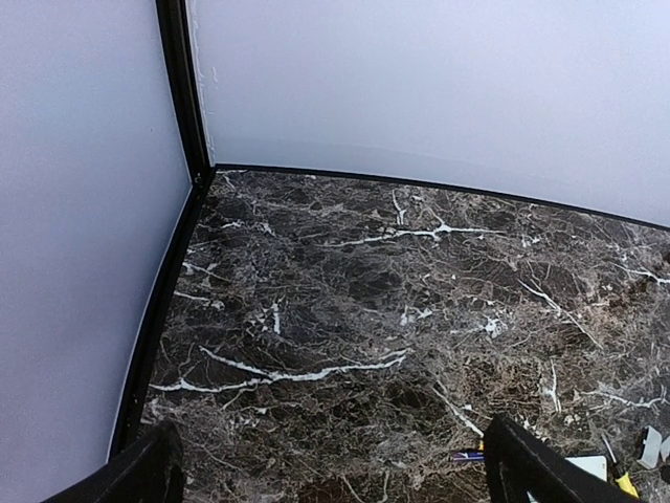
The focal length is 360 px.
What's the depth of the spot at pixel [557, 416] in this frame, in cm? 34.0 cm
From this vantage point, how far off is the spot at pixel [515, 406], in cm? 34.9 cm
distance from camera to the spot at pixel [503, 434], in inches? 3.2 in
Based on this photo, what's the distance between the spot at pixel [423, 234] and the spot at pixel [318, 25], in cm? 31.7 cm
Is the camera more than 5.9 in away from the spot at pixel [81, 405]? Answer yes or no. yes
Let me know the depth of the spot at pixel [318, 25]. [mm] 396 mm
